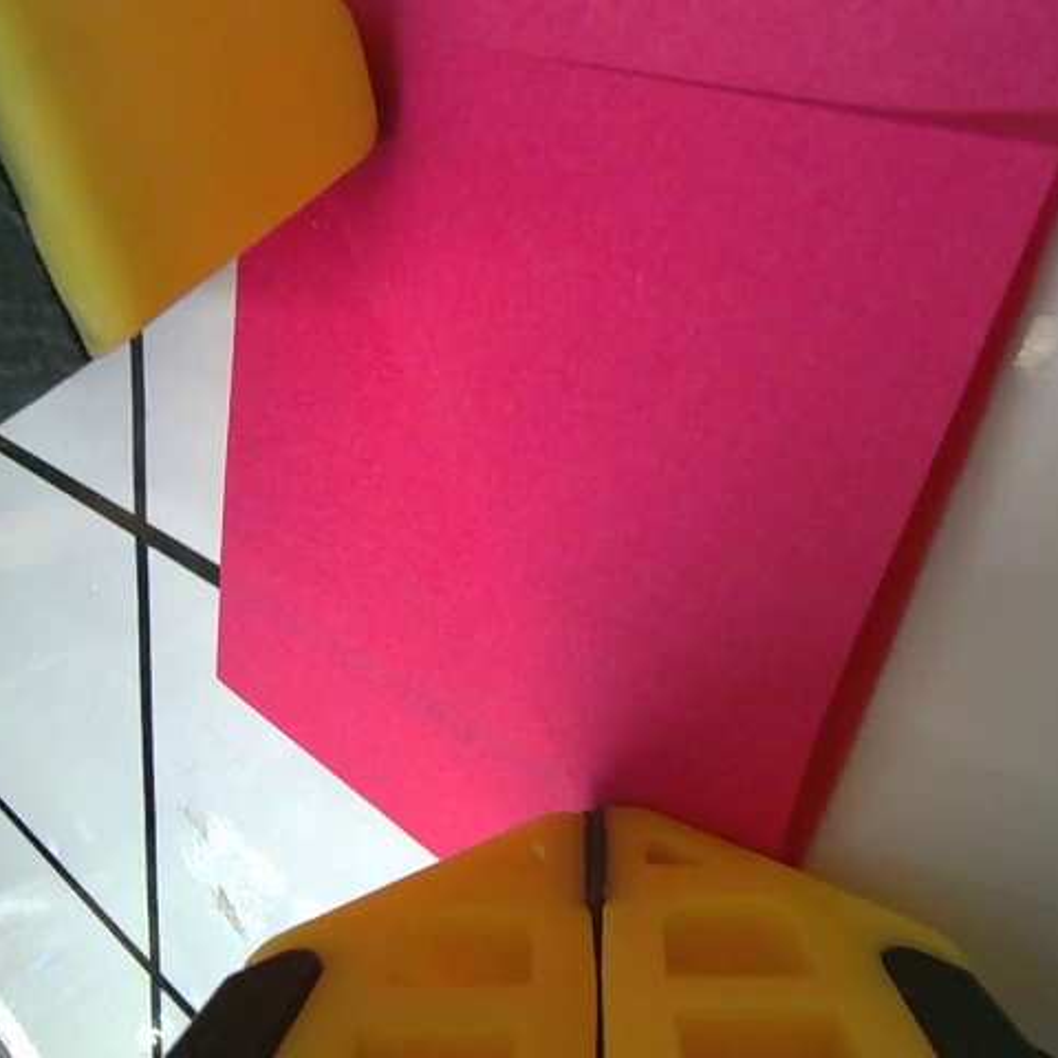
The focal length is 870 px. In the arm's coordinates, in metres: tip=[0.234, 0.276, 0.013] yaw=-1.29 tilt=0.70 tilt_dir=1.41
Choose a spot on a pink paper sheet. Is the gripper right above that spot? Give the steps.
Pink paper sheet: pixel (607, 369)
Where the gripper would land: (618, 844)
Offset right in the image ≈ 0.002 m
Offset up in the image ≈ 0.050 m
Image right, in the arm's axes = (cos(yaw), sin(yaw)) = (cos(-1.29), sin(-1.29)) = (0.277, -0.961)
Image up, in the arm's axes = (-sin(yaw), cos(yaw)) = (0.961, 0.277)
Move = offset right × image right + offset up × image up = 0.002 × (0.277, -0.961) + 0.050 × (0.961, 0.277) = (0.049, 0.012) m
Goal = tip + move = (0.234, 0.276) + (0.049, 0.012) = (0.283, 0.288) m
Length of the move = √(0.049² + 0.012²) = 0.050 m
Lined up (within 0.02 m)? 0.050 ≥ 0.02, so no
